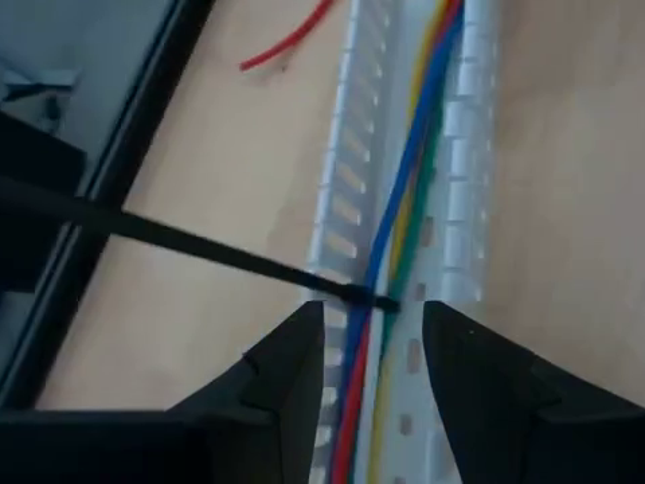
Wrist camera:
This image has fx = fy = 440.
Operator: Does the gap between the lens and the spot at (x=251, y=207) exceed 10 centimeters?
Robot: yes
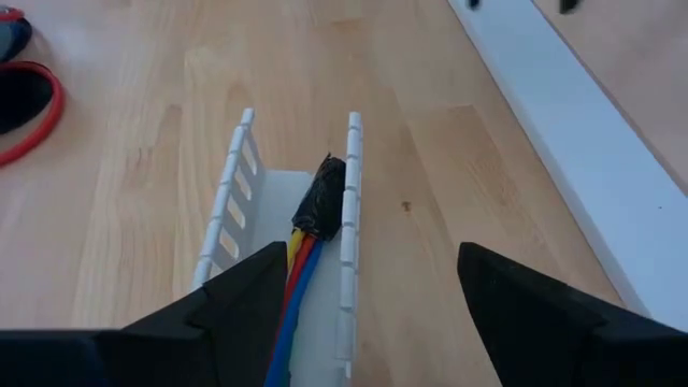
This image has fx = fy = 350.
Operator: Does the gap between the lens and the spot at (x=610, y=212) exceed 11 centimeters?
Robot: yes
